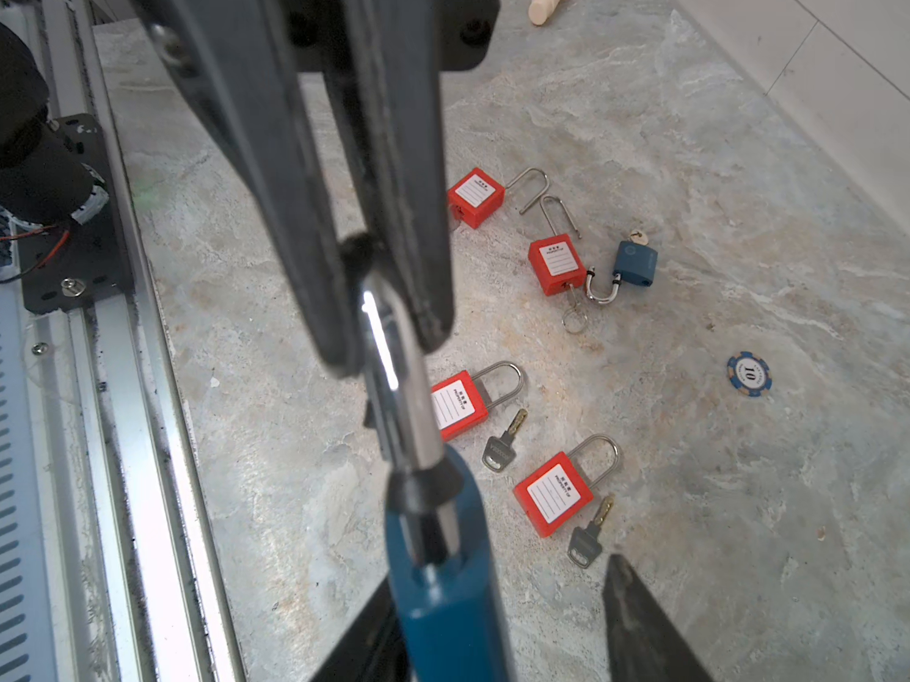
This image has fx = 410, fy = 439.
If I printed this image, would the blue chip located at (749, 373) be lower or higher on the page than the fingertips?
higher

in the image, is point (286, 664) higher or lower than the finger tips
lower

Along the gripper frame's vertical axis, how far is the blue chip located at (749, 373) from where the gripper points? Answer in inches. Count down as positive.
3.9

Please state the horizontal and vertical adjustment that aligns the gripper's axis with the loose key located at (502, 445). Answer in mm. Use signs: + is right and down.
4, 123

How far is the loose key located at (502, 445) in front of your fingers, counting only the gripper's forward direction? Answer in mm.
195

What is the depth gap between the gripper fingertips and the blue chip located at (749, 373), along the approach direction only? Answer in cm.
25.6

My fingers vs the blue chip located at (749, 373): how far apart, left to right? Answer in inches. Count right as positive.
8.9

